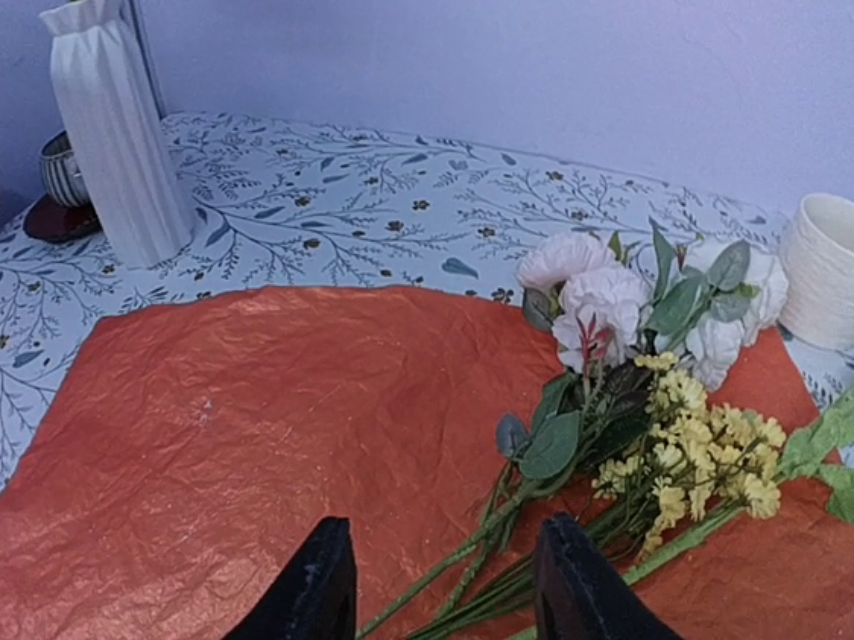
If you stood in front of the camera, facing it, which way, right or left, would you turn your head to look straight at the vase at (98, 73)?

right

Suppose a calibration error shifted a marker from the cream mug to the vase. In which direction is the shift, left or right?

left

If the photo were flipped horizontally, which side would the cream mug be on, left or right?

left

Reading the image from its top edge downward, does the vase come before the cream mug?

yes

